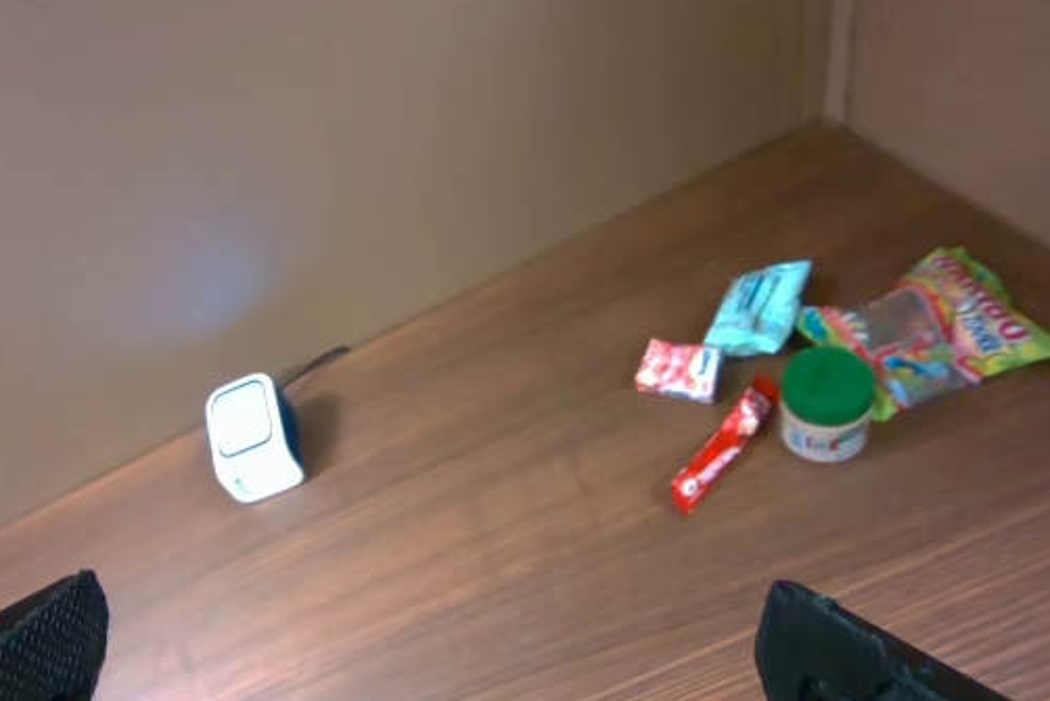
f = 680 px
- What would a ruler say the small round container is, lengthwise? (Unit: millimeters) Return JSON.
- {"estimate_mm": 96}
- Estimate the distance between the camera and the small round container. (Unit: millimeters) Return JSON.
- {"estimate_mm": 548}
